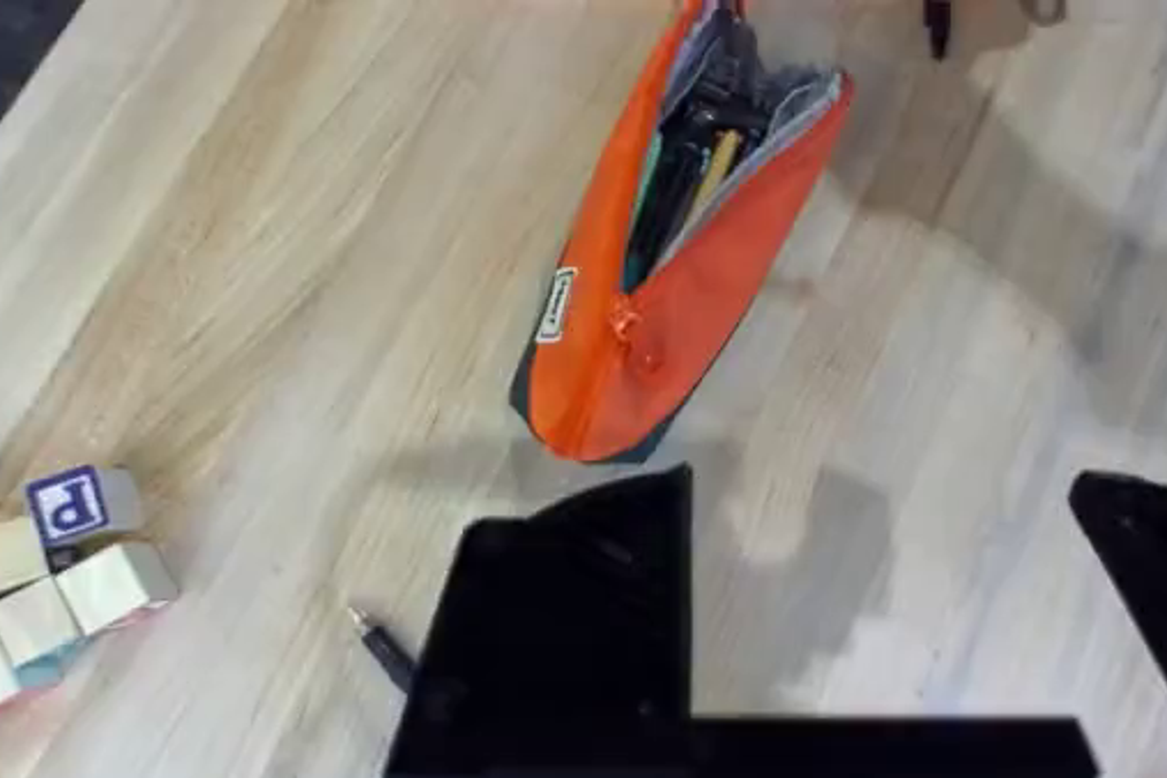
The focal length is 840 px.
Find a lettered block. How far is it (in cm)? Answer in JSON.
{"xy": [86, 498], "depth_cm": 37.2}
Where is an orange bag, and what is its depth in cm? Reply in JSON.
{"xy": [622, 353], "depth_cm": 34.7}
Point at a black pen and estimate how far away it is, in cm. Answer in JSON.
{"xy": [392, 657], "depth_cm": 39.9}
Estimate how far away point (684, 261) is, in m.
0.355
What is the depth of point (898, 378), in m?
0.454
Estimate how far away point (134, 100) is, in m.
0.427
